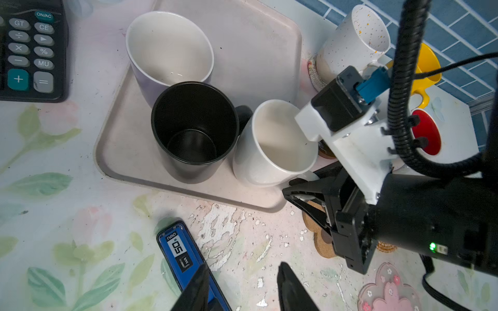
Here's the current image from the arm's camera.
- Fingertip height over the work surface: 15.8 cm
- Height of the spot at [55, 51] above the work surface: 2.0 cm
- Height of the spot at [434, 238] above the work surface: 18.6 cm
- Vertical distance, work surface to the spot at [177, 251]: 3.9 cm
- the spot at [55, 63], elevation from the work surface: 1.8 cm
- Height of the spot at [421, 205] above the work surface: 18.3 cm
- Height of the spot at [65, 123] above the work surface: 0.0 cm
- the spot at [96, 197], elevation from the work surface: 0.0 cm
